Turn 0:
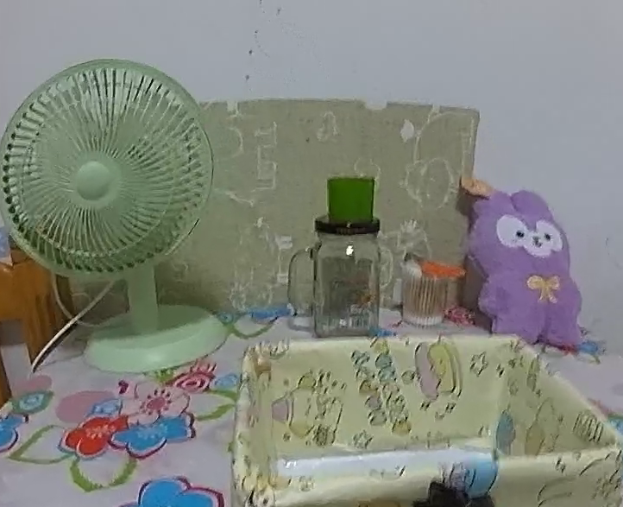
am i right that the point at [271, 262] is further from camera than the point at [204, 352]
yep

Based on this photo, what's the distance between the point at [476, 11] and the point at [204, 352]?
56.8 cm

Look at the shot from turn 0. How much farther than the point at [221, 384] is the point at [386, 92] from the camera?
17.2 cm

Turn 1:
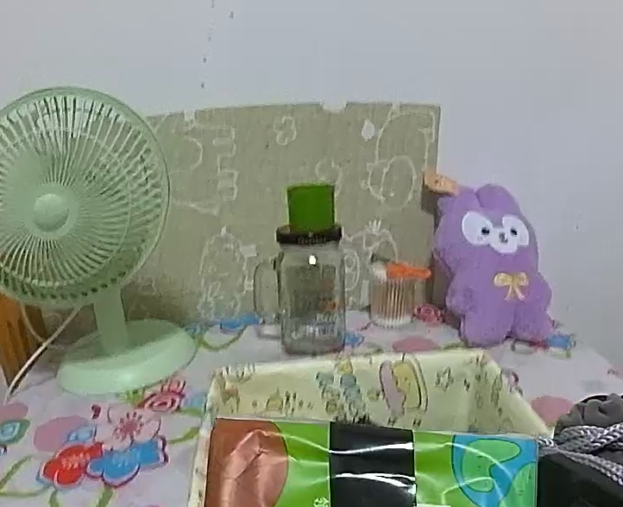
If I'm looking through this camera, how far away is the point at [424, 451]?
10.2 cm

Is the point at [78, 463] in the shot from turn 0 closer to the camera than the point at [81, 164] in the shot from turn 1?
yep

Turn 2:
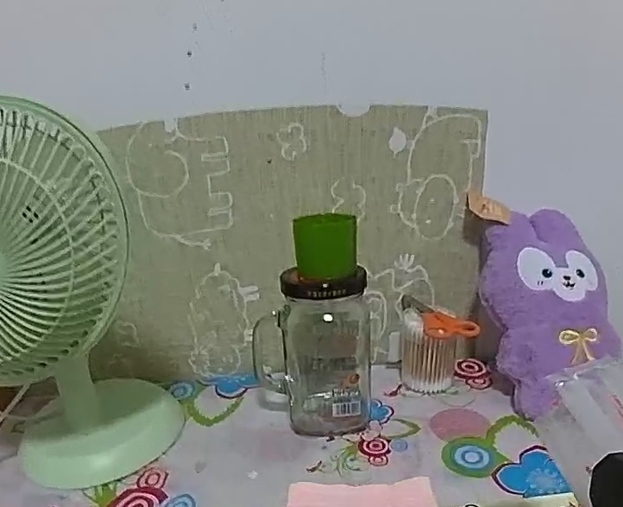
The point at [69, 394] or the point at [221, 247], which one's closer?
the point at [69, 394]

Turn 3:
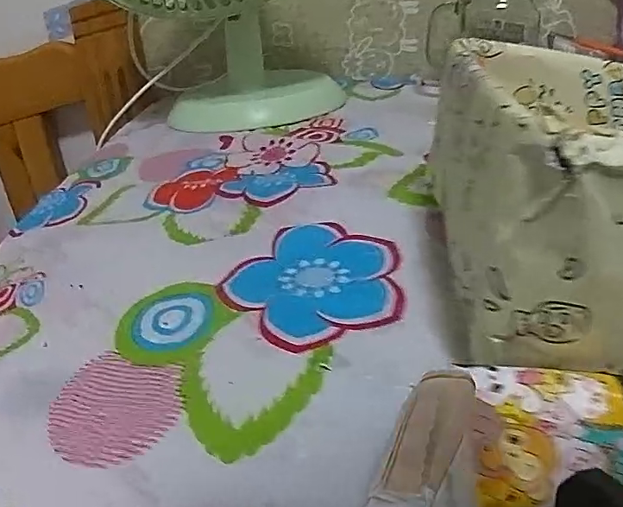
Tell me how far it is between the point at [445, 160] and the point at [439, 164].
1.8 cm

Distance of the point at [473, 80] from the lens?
18.0 cm

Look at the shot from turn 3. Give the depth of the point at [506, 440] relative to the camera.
12.8 cm

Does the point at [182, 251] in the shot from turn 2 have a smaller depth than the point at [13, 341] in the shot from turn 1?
yep

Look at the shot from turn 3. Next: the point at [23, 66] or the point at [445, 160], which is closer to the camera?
the point at [445, 160]

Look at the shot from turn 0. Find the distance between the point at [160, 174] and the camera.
47.4 cm

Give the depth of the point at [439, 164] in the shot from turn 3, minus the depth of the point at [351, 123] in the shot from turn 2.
-28.2 cm

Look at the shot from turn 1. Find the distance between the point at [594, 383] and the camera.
50.6 cm

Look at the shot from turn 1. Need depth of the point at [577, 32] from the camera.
67.2 cm

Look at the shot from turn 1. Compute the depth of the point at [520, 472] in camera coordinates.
9.6 cm

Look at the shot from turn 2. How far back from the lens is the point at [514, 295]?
48.5 cm

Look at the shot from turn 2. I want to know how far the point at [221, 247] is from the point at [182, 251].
4.1 cm

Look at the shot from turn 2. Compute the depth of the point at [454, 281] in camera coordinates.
57.9 cm

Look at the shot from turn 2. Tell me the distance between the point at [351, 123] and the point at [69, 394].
37.6 cm

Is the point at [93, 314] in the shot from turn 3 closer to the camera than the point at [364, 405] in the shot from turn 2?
yep

